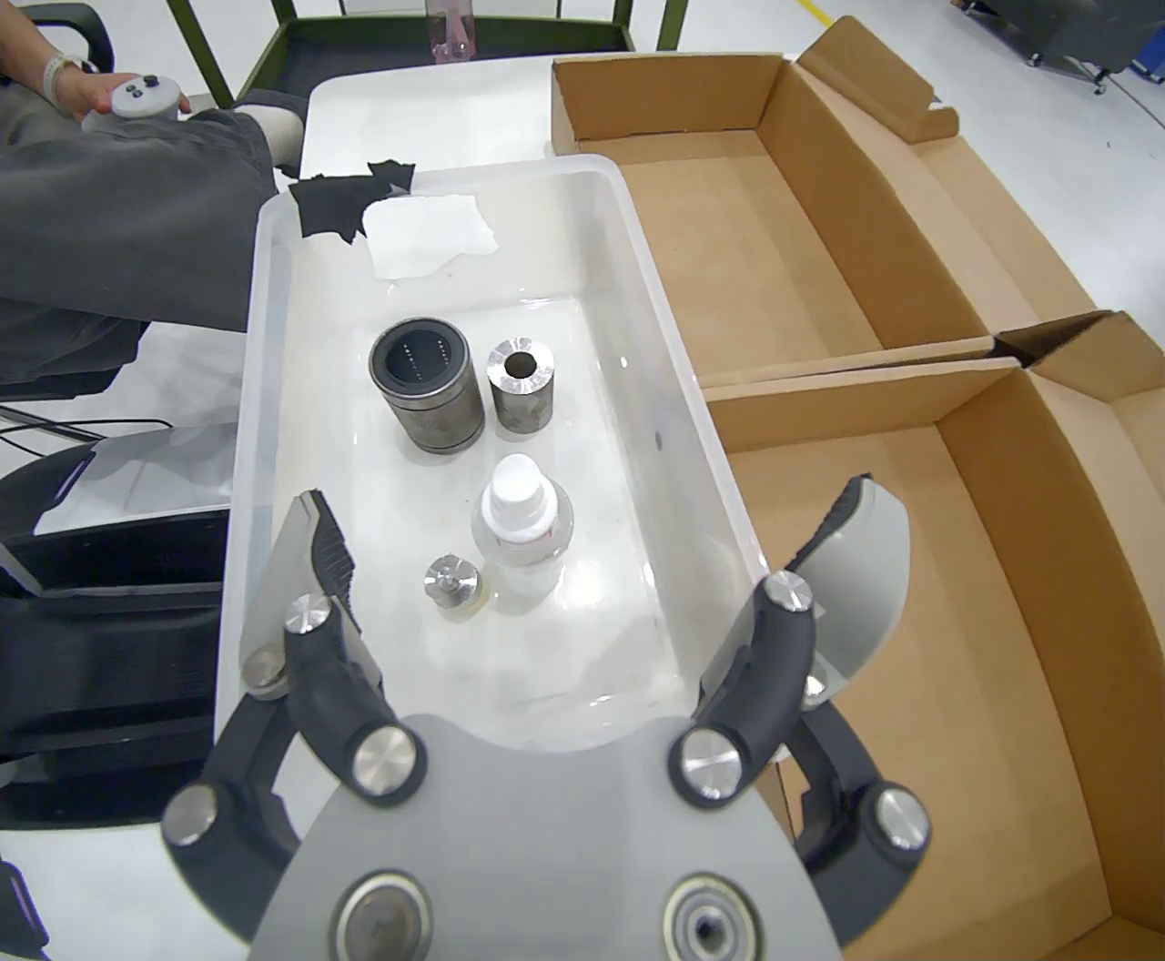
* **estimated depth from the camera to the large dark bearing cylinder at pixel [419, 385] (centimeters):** 21.9
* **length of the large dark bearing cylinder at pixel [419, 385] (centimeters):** 8.0
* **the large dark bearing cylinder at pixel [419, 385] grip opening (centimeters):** 4.8
